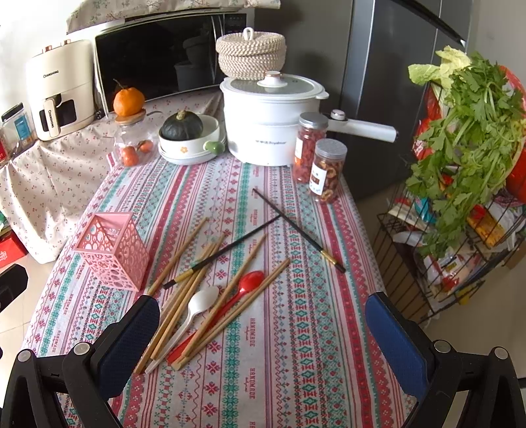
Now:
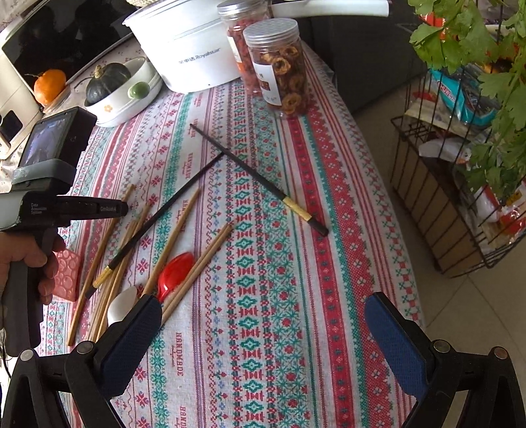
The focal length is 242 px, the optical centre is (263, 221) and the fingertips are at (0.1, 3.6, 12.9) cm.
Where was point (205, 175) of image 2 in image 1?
[268, 226]
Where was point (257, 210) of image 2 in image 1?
[304, 254]
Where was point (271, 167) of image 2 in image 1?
[312, 232]
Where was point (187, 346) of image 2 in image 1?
[259, 326]
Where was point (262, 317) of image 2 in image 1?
[309, 311]
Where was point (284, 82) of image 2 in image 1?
[328, 182]
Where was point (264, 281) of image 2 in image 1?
[310, 292]
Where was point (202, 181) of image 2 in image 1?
[266, 230]
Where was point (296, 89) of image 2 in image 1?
[332, 187]
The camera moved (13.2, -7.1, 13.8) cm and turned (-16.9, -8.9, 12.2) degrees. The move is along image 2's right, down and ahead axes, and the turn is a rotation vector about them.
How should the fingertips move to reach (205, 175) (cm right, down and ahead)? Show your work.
Same point in image 1: (268, 226)
Lens distortion: small
Corrected for the turn = (268, 226) rotated by (16.9, 8.9, -12.2) degrees = (300, 147)
Disparity in x = 300 − 205 = 95 px
Pixels from centre = 300 − 263 = 37 px
Depth = (focal length × move right − pixels from centre × move ahead) ÷ disparity = (242 × 13.2 − 37 × 13.8) ÷ 95 = (3194.4 − 510.6) ÷ 95 = 2683.8 ÷ 95 = 28.3 cm
Right of the camera ≈ -7.0 cm
Down from the camera ≈ -5.5 cm
Offset = (right, down, depth) − fingertips = (-7.0, -5.5, 28.3) − (0.1, 3.6, 12.9) = (-7.1, -9.1, 15.4) cm
Between the fingers? no
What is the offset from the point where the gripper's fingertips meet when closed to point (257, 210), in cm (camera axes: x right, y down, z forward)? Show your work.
Same point in image 1: (304, 254)
Lens distortion: small
Corrected for the turn = (304, 254) rotated by (16.9, 8.9, -12.2) degrees = (343, 168)
Disparity in x = 343 − 257 = 86 px
Pixels from centre = 343 − 263 = 80 px
Depth = (focal length × move right − pixels from centre × move ahead) ÷ disparity = (242 × 13.2 − 80 × 13.8) ÷ 86 = (3194.4 − 1104) ÷ 86 = 2090.4 ÷ 86 = 24.3 cm
Right of the camera = (x − centre x) × depth ÷ focal length = (257 − 263) × 24.3 ÷ 242 = -0.6 cm
Down from the camera = (y − centre y) × depth ÷ focal length = (210 − 221) × 24.3 ÷ 242 = -1.1 cm
Offset = (right, down, depth) − fingertips = (-0.6, -1.1, 24.3) − (0.1, 3.6, 12.9) = (-0.7, -4.7, 11.4) cm
Between the fingers? no
